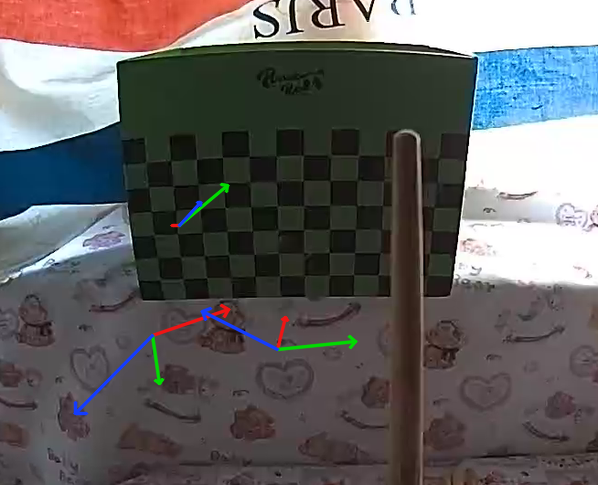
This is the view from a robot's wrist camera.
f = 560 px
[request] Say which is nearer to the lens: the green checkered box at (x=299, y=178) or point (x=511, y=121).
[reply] The nearer one is the green checkered box at (x=299, y=178).
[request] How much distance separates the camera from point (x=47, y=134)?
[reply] Depth: 329 millimetres.
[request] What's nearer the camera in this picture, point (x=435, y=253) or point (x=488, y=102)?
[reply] Point (x=435, y=253), it seems.
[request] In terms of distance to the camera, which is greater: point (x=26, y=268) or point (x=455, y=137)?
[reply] That would be point (x=26, y=268).
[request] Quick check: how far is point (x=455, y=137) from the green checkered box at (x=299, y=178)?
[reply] I'd say 79 millimetres.
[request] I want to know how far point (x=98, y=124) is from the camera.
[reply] Roughly 353 millimetres from the viewpoint.
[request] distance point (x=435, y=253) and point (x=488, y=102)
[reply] Roughly 179 millimetres.
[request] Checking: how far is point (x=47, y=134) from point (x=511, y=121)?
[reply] The distance is about 327 millimetres.
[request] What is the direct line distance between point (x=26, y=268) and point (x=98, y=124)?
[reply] Roughly 105 millimetres in a straight line.
